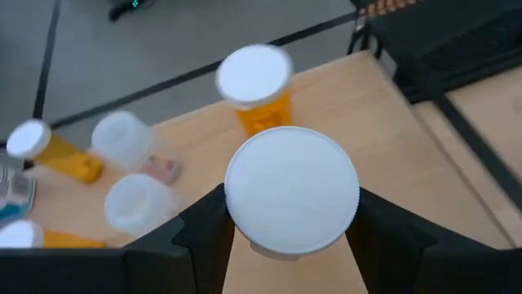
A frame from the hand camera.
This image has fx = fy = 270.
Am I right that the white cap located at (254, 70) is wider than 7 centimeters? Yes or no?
No
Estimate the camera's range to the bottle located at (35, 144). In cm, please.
16.8 centimeters
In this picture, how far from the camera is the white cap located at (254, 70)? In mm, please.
153 millimeters
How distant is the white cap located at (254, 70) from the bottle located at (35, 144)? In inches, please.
5.9 inches
